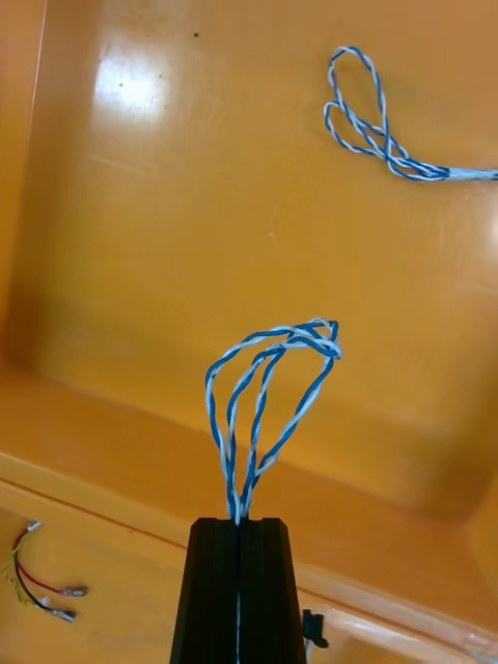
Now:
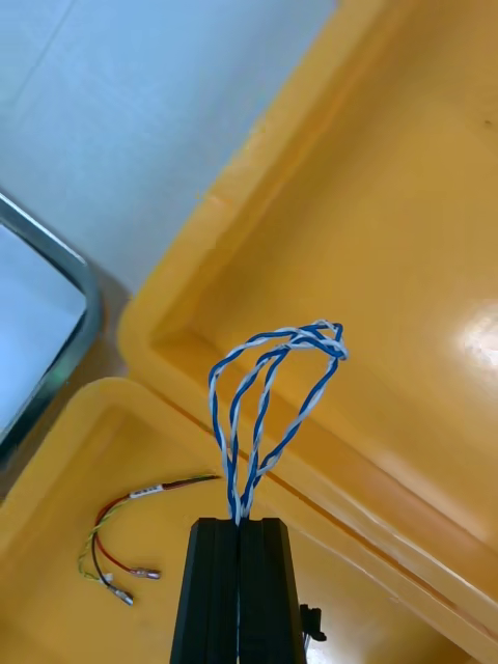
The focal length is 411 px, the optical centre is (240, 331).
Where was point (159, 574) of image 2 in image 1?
[84, 590]
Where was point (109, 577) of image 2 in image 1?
[45, 601]
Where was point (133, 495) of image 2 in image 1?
[29, 527]
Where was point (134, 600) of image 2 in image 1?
[76, 616]
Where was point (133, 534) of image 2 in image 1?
[49, 559]
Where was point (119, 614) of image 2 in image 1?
[70, 630]
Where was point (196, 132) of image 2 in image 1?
out of view
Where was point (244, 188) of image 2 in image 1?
out of view
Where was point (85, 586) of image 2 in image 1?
[31, 612]
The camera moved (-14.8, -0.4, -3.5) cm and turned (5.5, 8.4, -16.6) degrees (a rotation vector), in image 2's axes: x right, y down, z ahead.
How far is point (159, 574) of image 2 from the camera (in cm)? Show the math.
Same point in image 1: (84, 590)
Lens distortion: small
With the camera's turn undone = (84, 590) rotated by (-5.5, -8.4, 16.6) degrees = (-90, 600)
Disparity in x = -90 − 159 = -249 px
Pixels from centre = -90 − 240 = -330 px
Depth = (focal length × move right − pixels from centre × move ahead) ÷ disparity = (411 × (-14.8) − (-330) × (-3.5)) ÷ (-249) = (-6082.8 − 1155) ÷ (-249) = -7237.8 ÷ (-249) = 29.1 cm
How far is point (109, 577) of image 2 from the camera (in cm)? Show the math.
Same point in image 1: (45, 601)
Lens distortion: small
With the camera's turn undone = (45, 601) rotated by (-5.5, -8.4, 16.6) degrees = (-143, 603)
Disparity in x = -143 − 109 = -252 px
Pixels from centre = -143 − 240 = -383 px
Depth = (focal length × move right − pixels from centre × move ahead) ÷ disparity = (411 × (-14.8) − (-383) × (-3.5)) ÷ (-252) = (-6082.8 − 1340.5) ÷ (-252) = -7423.3 ÷ (-252) = 29.5 cm
